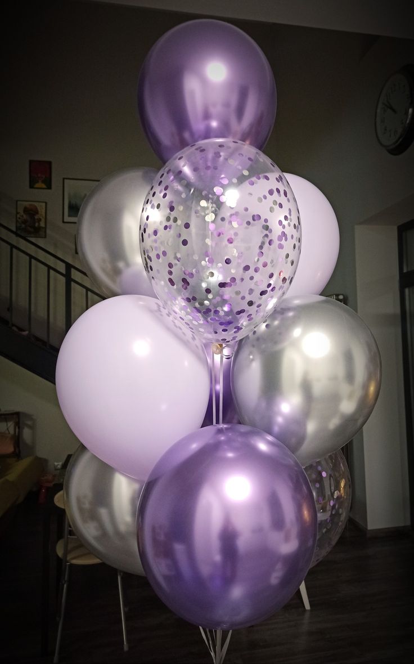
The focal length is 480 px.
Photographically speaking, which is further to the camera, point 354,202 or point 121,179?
point 354,202

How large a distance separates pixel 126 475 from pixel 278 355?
16.3 inches

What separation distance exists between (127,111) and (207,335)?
18.3 feet

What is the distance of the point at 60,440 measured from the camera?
5.33 metres

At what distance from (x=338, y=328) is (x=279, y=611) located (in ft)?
6.93

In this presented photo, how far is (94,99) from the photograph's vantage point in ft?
18.2

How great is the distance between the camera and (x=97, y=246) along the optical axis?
3.38 ft

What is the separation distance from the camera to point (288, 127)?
4855 mm

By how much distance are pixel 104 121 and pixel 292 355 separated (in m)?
5.56

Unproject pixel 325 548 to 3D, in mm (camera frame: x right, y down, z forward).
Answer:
(264, 481, 1058)

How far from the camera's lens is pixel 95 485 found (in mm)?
1011

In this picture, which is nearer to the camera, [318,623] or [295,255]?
[295,255]

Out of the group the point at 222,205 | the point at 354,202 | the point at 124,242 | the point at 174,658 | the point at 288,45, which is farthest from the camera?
the point at 288,45

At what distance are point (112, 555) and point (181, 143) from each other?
33.7 inches

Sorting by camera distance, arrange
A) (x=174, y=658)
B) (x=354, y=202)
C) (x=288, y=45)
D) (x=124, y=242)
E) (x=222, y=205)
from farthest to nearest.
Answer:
(x=288, y=45), (x=354, y=202), (x=174, y=658), (x=124, y=242), (x=222, y=205)

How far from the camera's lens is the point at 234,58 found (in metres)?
0.88

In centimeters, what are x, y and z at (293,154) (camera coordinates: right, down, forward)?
(87, -178, 477)

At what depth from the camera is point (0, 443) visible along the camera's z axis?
4941mm

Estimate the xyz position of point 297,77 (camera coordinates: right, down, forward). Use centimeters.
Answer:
(86, -241, 451)

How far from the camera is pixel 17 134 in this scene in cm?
552

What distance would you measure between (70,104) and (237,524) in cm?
588

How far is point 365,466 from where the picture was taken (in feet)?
11.6

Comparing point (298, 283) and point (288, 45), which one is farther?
point (288, 45)
